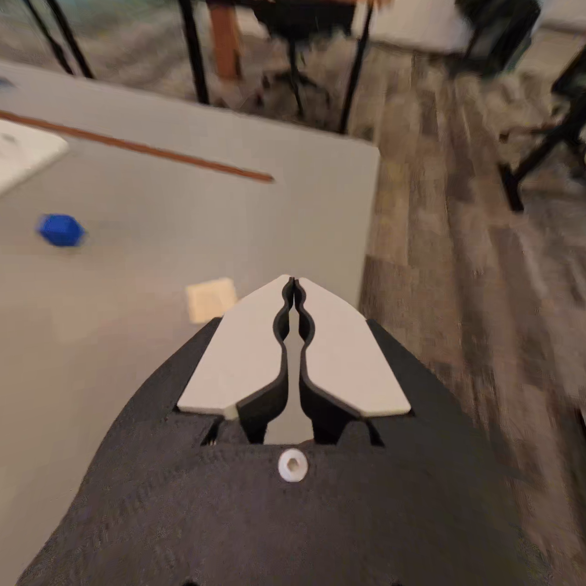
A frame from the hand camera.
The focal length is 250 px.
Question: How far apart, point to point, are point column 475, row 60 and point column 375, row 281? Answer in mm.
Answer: 3564 millimeters.

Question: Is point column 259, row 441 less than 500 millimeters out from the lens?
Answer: Yes.

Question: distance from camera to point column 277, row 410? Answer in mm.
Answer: 75 millimeters.

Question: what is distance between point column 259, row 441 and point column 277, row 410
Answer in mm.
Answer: 152 millimeters.

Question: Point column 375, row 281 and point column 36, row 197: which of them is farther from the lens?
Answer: Point column 375, row 281.

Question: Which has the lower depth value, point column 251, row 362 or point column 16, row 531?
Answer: Point column 251, row 362.

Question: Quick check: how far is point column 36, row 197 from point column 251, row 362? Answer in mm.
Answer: 425 millimeters.

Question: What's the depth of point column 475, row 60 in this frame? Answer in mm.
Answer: 2864 millimeters.

